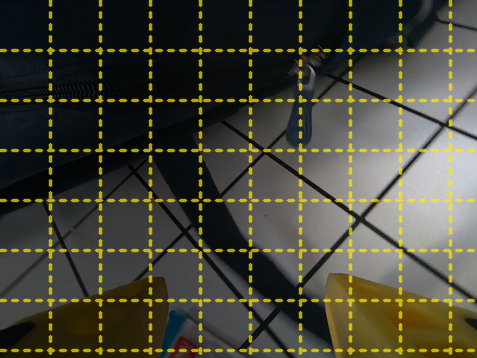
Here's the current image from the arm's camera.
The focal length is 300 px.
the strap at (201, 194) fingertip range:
7.9 centimeters
